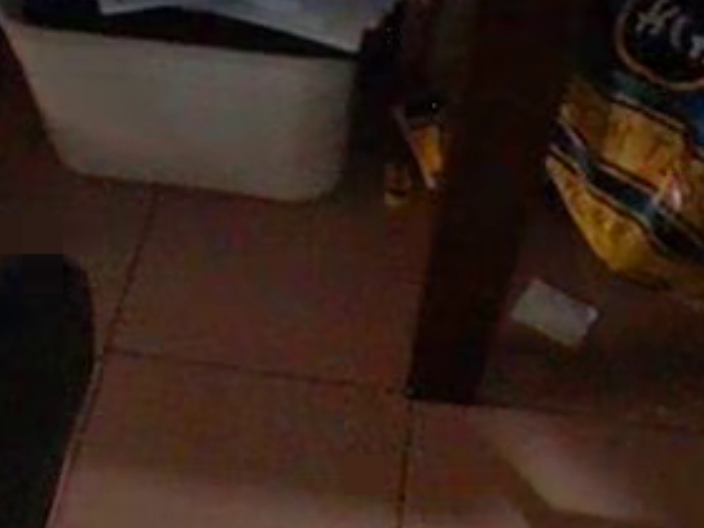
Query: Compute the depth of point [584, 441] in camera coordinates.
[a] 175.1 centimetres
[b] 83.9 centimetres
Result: [b]
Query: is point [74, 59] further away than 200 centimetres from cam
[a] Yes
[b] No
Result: [b]
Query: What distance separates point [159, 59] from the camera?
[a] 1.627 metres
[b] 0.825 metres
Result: [b]
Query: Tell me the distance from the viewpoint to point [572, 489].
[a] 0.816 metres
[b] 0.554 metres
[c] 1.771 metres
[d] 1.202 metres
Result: [a]
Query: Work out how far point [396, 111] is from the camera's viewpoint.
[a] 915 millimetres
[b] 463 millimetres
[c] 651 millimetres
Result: [a]
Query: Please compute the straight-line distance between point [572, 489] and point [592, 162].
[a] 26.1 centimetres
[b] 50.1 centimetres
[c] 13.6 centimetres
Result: [a]
